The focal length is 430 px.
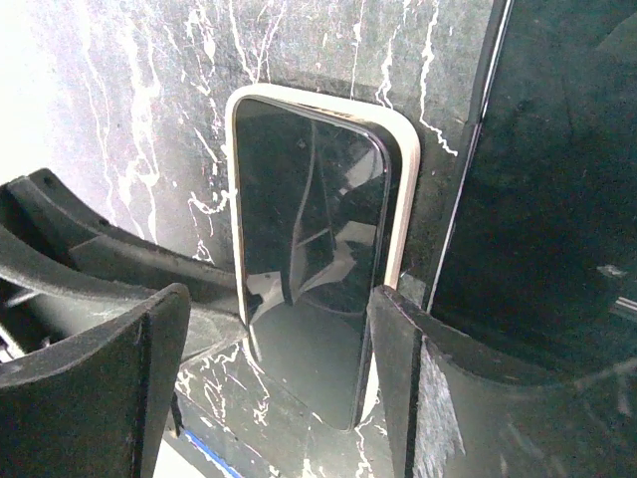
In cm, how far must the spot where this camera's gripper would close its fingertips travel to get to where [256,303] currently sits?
6.5

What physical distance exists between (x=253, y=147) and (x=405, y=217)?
0.063 metres

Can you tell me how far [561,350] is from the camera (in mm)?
126

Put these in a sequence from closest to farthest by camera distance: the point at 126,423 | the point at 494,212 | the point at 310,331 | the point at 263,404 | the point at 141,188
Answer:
the point at 126,423
the point at 494,212
the point at 310,331
the point at 141,188
the point at 263,404

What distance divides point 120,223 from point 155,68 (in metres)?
0.130

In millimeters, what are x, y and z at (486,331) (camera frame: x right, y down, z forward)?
(53, 29, 139)

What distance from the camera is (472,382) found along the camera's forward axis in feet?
0.218

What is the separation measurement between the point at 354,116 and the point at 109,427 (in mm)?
106

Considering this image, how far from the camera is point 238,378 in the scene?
0.285 m

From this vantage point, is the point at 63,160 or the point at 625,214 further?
the point at 63,160

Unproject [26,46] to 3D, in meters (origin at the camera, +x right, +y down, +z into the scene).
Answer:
(-0.183, -0.121, 0.261)

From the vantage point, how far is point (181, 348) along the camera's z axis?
138mm

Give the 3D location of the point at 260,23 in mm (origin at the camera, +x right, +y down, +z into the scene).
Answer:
(-21, -77, 153)

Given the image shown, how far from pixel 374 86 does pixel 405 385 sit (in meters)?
0.090

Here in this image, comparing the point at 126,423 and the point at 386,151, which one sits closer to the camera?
the point at 126,423

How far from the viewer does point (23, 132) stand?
1.061ft

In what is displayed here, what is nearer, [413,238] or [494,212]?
[494,212]

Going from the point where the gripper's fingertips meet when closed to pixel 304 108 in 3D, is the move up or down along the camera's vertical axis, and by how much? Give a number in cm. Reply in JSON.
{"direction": "up", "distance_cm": 6.2}

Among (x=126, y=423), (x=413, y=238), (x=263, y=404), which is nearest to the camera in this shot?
(x=126, y=423)

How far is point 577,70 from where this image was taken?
0.315 feet

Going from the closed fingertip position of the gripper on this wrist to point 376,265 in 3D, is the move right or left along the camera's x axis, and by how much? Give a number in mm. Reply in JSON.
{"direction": "right", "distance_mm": 35}

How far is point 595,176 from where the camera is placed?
4.04 inches

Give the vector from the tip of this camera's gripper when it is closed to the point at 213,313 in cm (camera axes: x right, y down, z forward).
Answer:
(-3.1, 1.3, 3.5)

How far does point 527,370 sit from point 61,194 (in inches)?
8.43

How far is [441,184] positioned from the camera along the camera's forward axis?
139 millimetres

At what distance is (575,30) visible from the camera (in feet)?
0.306

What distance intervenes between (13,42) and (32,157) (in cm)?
9.6
